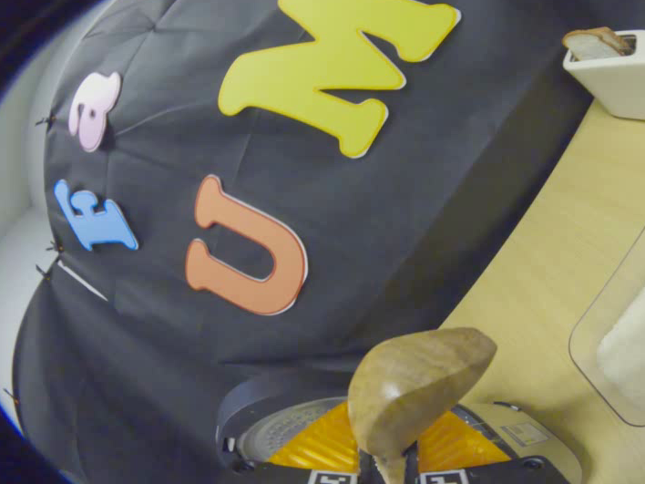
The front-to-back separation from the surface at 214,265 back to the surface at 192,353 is 12 centimetres.
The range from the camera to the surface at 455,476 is 5 centimetres.
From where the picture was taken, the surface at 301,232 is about 59 centimetres away.
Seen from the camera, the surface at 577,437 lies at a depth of 19 centimetres.
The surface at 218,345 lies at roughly 77 centimetres from the camera.
